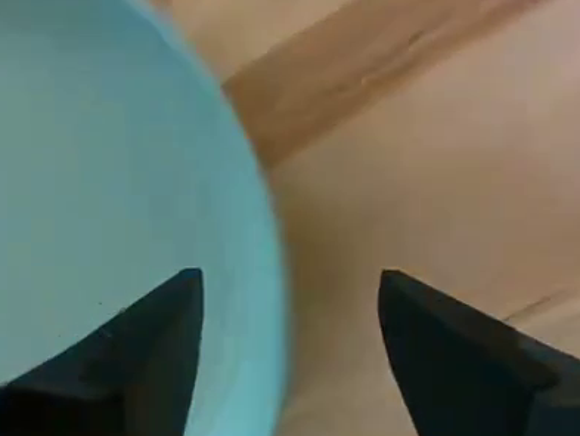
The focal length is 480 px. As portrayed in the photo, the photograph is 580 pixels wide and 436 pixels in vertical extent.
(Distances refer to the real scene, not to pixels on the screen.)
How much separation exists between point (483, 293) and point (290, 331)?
0.06 m

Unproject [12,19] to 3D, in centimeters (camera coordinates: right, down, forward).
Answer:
(-8.5, -6.1, 13.7)

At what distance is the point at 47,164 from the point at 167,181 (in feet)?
0.13

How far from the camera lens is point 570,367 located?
68mm

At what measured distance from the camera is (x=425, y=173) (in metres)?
0.14

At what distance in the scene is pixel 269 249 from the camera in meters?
0.14

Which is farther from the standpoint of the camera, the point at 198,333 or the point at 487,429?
the point at 198,333

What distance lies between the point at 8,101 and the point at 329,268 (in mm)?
113

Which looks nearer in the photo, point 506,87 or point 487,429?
point 487,429

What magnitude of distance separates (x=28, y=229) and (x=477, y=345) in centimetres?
13.6

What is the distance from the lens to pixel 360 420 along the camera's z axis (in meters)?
0.15

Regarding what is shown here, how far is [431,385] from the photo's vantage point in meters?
0.08

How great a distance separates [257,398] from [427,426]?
0.07 meters

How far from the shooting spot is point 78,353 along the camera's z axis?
0.06m

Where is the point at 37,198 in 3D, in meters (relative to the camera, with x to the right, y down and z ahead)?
(-0.081, -0.006, 0.146)

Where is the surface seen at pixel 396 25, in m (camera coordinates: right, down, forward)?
(0.028, -0.052, 0.130)

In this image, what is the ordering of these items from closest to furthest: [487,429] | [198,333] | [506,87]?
[487,429] → [198,333] → [506,87]

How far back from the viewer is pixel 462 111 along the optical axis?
5.18 inches

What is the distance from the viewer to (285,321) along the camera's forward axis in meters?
0.15

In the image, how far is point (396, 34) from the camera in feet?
0.43

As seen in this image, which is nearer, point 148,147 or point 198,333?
point 198,333

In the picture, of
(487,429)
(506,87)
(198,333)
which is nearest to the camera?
(487,429)
